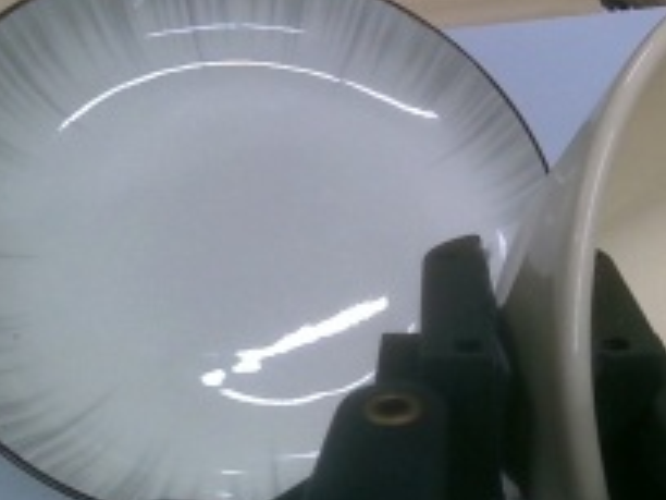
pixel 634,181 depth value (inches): 5.0
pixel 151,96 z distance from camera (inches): 9.2
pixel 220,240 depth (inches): 8.7
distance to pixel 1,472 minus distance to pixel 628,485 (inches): 4.7
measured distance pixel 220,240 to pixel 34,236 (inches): 1.9
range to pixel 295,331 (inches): 8.4
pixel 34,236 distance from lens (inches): 8.1
